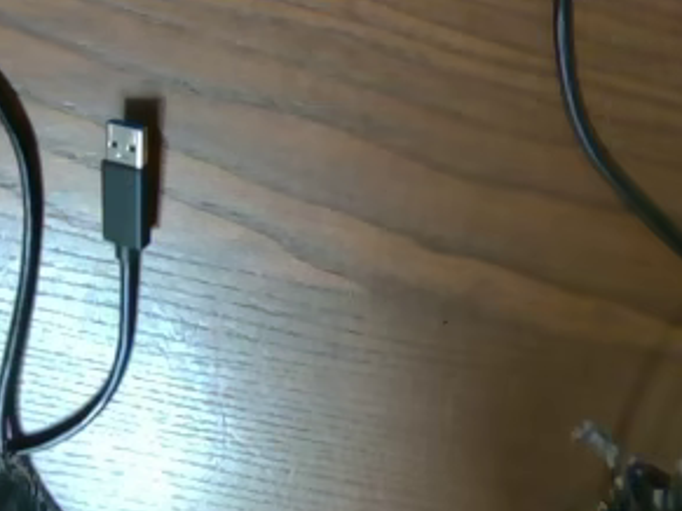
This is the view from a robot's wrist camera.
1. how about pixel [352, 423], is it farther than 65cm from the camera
No.
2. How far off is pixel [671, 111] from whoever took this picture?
Approx. 24.3cm.
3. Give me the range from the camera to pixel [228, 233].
Approx. 24.7cm.
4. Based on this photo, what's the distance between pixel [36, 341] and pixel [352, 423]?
Approx. 11.5cm.
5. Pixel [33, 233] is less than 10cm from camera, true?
No.
